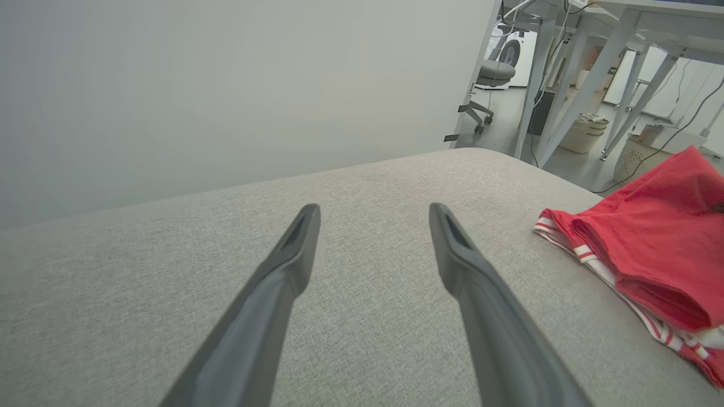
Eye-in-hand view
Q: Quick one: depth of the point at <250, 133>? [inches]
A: Close to 21.1 inches.
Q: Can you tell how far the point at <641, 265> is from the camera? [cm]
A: 25.3 centimetres from the camera.
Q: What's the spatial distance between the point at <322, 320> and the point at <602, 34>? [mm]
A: Around 1584 millimetres.
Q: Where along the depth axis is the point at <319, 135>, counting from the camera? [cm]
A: Approximately 61.6 centimetres.
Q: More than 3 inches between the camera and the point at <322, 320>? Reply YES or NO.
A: YES
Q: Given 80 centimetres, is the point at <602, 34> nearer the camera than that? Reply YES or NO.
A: NO
